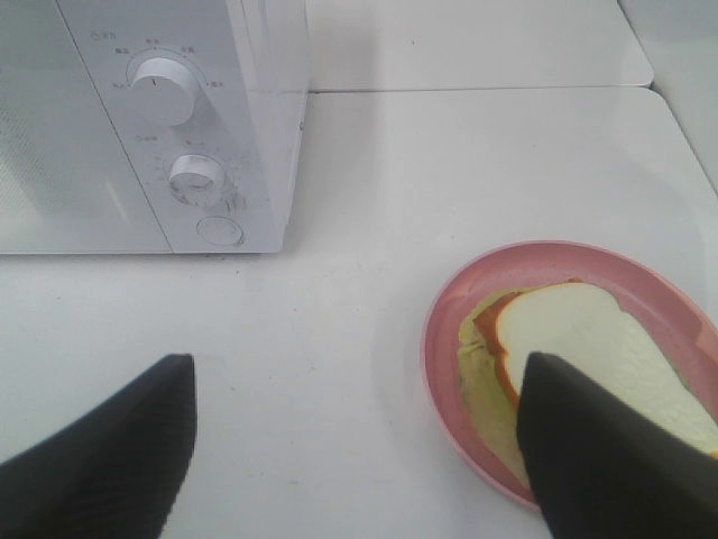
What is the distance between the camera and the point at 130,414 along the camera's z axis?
3.51 inches

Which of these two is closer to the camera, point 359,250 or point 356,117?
point 359,250

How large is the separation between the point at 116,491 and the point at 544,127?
1.889 ft

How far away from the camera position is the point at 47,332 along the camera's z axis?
44.8cm

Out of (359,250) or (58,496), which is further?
(359,250)

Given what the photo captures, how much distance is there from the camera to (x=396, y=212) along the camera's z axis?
51.6 centimetres

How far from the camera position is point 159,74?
32.0 centimetres

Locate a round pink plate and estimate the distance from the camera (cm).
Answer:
[471, 292], 44.0 cm

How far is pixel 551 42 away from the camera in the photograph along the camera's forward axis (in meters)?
0.68

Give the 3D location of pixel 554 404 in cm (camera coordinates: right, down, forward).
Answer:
(3.6, 2.9, 10.3)

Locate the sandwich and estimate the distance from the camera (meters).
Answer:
[561, 338], 0.369 meters

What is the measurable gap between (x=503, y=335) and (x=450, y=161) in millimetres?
234

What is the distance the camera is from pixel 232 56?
1.075ft

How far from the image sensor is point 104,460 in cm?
7.9

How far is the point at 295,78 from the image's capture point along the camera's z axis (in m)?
0.53

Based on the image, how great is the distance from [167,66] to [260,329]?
0.682ft

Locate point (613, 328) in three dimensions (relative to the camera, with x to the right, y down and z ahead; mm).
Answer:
(168, 53, 373)

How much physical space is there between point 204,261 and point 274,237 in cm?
7.7
